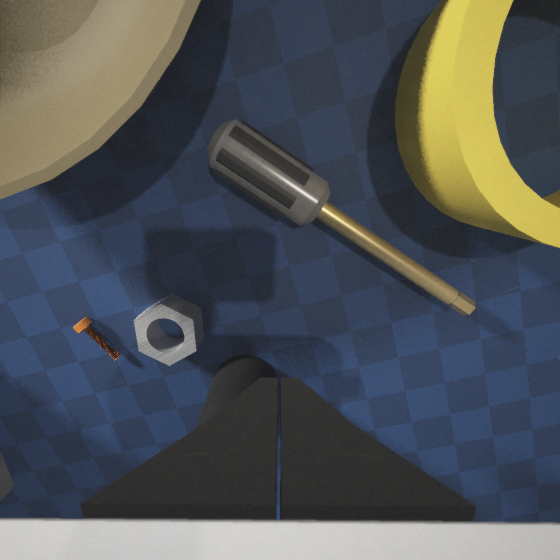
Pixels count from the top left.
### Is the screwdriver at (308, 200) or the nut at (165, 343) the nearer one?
the screwdriver

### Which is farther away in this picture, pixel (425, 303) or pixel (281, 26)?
pixel (425, 303)

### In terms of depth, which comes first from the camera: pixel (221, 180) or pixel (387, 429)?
pixel (221, 180)

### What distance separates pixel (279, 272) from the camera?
0.146 m

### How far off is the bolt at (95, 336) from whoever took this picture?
0.154 m

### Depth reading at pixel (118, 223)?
0.143 m

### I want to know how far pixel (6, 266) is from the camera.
0.150 m

